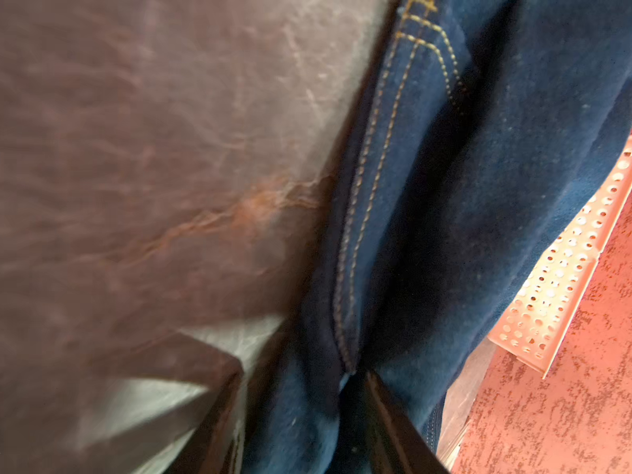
Operator: Depth estimate for the spot at pixel (172, 422), please. Tell me briefly.
Robot: Somewhere near 8.1 centimetres.
Operator: Guess how far the spot at pixel (211, 276) is from the lens. Tell me briefly.
Robot: Estimated at 7.6 centimetres.
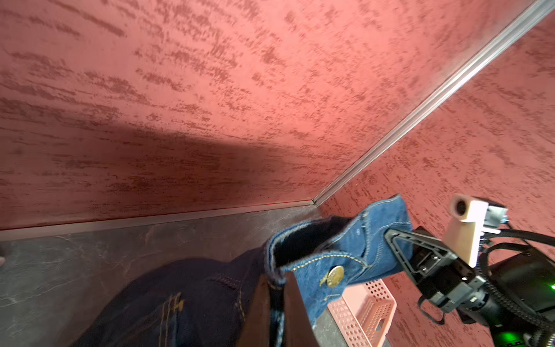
Operator: Depth estimate for the spot at pixel (335, 139), please. Tell me briefly.
Robot: Somewhere near 59.2 centimetres.
Operator: Guess how far the spot at pixel (170, 140) is from the lens. Tell me briefly.
Robot: Estimated at 34.2 centimetres.
